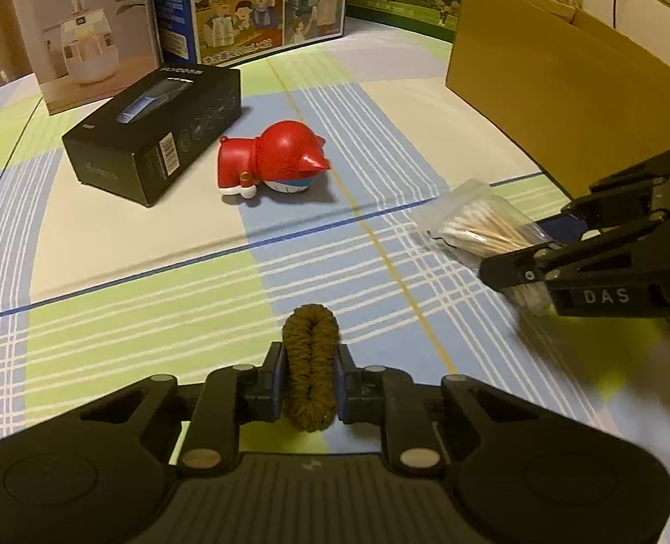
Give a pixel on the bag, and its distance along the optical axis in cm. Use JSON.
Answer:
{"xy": [476, 230], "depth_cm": 20.7}

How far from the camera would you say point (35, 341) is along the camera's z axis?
0.159 m

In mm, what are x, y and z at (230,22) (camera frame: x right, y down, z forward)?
(-105, -259, 314)

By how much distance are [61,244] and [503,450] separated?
26.1cm

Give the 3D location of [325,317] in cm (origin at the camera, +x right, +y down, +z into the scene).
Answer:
(-0.4, 2.1, 16.9)

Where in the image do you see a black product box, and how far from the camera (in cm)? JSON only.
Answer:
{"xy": [156, 132], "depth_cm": 20.4}

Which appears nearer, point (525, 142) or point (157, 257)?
point (157, 257)

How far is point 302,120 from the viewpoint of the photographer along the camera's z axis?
0.296 metres

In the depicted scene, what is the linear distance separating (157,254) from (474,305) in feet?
0.610

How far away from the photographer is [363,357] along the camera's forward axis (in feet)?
0.582

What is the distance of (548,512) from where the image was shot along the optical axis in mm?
43

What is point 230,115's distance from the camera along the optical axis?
27.7cm

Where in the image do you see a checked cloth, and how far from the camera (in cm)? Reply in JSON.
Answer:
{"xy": [121, 305], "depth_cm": 18.1}

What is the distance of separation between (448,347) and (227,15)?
14.35 inches

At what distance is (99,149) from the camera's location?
7.70 inches

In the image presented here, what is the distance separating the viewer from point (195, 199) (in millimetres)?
232

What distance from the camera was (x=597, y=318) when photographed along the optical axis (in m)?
0.199

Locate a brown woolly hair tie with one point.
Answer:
(310, 344)

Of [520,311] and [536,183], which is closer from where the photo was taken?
[520,311]

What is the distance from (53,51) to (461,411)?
0.427 meters

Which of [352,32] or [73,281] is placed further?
[352,32]

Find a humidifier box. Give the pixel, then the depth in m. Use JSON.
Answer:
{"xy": [81, 29], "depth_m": 0.239}
